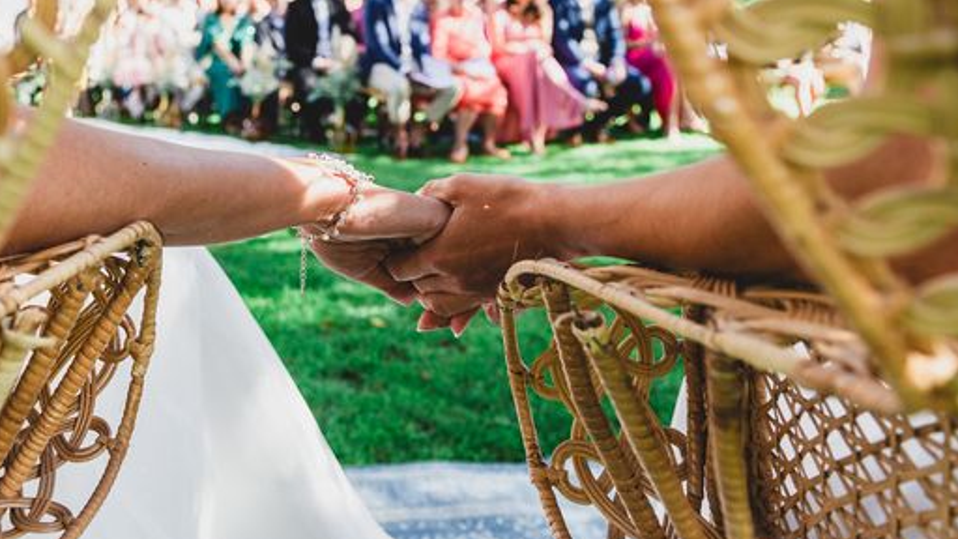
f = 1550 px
**Question:** From the image, estimate how long the bracelet located at (339, 216) really is. Answer in m.
**Answer:** 0.090 m

